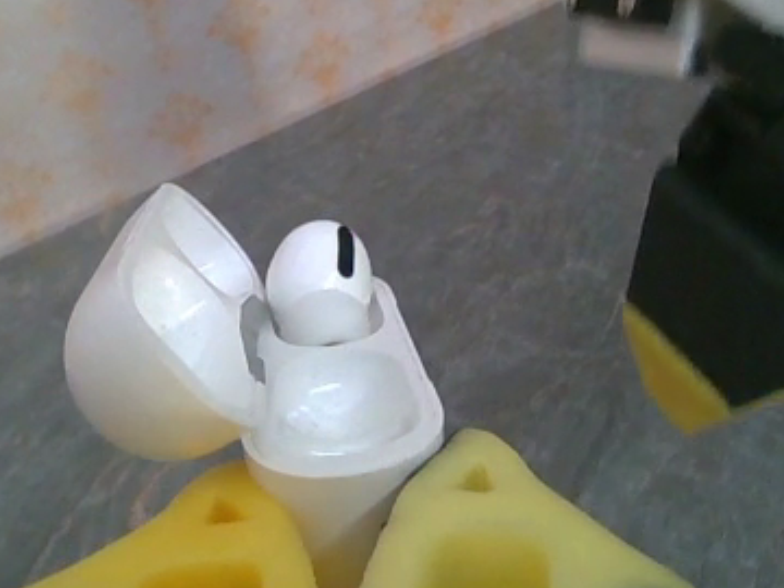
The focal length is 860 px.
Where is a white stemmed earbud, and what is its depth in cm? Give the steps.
Location: (316, 273)
Opposite edges: (266, 283), (371, 283)
Span in pixels = 371 − 266 = 105 px
Real span ≈ 1.4 cm
Distance = focal length × real span / span in pixels = 860 × 1.4 / 105 = 11.5 cm
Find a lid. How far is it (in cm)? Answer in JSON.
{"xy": [162, 382], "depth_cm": 7.9}
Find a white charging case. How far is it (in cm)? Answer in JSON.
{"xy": [336, 421], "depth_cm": 8.6}
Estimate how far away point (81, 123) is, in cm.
64.5
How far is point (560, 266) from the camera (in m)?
0.538
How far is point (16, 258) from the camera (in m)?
0.624
